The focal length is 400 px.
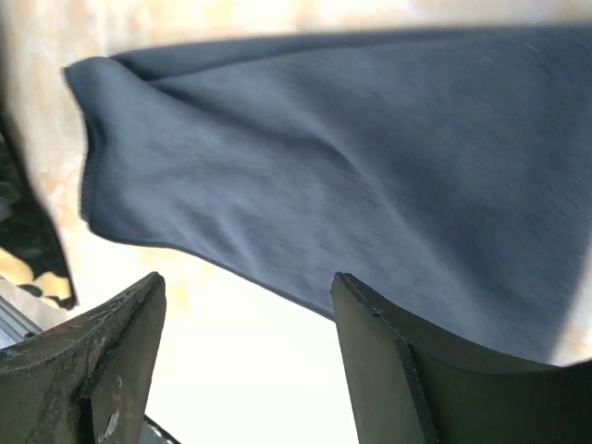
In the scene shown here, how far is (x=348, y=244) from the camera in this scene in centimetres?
22.5

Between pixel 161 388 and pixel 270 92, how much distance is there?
0.322m

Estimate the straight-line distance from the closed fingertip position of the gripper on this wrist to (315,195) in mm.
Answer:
94

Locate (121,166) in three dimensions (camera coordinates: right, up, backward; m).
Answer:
(-0.137, 0.044, -0.304)

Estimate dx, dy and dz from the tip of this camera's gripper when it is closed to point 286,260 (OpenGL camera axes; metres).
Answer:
(0.010, -0.003, -0.105)

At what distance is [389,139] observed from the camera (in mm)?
197

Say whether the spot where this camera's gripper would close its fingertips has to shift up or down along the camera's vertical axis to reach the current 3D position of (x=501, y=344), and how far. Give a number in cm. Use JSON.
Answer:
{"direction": "down", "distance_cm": 3.4}

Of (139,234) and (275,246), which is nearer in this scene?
(275,246)

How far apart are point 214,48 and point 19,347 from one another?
21.6cm

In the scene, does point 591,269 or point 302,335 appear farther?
point 302,335

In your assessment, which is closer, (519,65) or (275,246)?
(519,65)

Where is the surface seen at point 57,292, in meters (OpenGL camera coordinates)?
(-0.294, -0.087, -0.467)

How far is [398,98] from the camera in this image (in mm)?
191

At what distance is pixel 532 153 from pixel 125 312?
0.161 m

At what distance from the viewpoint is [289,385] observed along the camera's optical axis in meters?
0.280

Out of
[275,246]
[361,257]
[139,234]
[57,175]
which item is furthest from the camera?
[57,175]

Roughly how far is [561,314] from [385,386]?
12.0 cm

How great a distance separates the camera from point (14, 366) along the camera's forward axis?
60 millimetres

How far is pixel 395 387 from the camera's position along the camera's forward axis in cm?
8.7

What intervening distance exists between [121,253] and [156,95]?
18.5cm

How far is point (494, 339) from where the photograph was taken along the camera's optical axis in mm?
190

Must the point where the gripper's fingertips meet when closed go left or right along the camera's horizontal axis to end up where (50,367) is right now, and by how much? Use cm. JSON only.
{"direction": "left", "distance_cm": 2.4}

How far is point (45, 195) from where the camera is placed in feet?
1.446

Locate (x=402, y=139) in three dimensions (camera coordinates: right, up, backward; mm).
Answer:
(50, 39, -194)

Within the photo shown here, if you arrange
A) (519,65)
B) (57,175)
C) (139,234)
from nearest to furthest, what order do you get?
(519,65)
(139,234)
(57,175)

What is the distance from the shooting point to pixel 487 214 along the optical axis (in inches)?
7.11

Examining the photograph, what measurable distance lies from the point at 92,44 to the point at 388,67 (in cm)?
25.8
